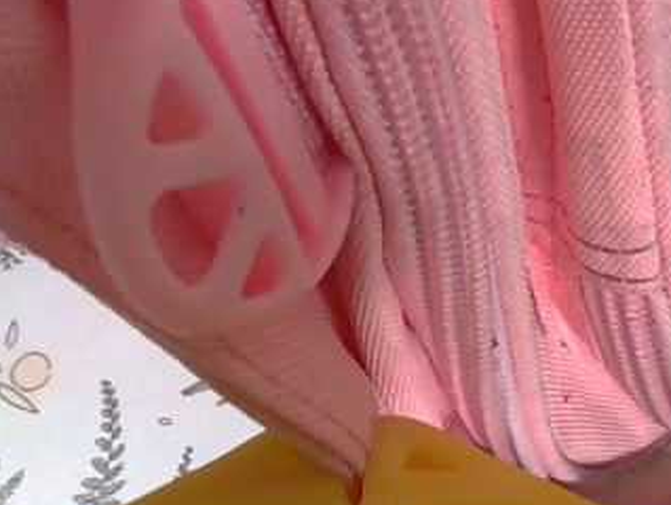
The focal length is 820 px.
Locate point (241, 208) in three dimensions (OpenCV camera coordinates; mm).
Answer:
(-8, -4, 71)

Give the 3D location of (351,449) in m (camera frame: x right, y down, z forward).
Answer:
(0.002, 0.019, 0.081)

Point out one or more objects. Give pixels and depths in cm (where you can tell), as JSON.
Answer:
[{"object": "pink plastic buckle", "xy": [195, 167], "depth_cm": 6.7}, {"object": "bag", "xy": [353, 263]}]

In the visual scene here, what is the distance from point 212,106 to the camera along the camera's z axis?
6.8 cm

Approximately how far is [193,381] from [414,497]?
109 millimetres

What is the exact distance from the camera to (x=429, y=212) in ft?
0.285

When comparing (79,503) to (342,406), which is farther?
(79,503)

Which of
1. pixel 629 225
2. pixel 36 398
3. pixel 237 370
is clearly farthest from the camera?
pixel 36 398

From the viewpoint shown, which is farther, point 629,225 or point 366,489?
point 629,225

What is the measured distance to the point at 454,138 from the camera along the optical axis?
82 mm

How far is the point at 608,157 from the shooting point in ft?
0.348

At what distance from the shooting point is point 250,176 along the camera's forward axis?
7.2 cm

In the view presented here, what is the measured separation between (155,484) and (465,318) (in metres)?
0.104

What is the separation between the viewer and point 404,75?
0.075 metres

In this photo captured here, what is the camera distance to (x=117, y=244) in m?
0.064

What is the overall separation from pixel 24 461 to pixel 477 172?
110 millimetres

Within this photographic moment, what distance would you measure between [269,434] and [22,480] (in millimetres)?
87

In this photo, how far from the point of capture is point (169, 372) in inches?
6.82
